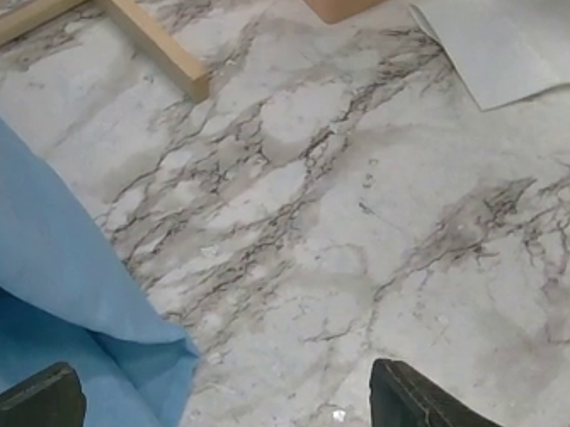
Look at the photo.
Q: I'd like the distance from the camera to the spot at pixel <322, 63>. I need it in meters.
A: Roughly 0.482 metres.
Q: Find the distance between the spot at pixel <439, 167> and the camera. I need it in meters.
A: About 0.436 metres.
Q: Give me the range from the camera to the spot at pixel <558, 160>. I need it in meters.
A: Maybe 0.440 metres.
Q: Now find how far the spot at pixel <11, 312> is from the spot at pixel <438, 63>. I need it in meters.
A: Around 0.328 metres.
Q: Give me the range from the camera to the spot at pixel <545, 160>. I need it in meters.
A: I'd estimate 0.440 metres.
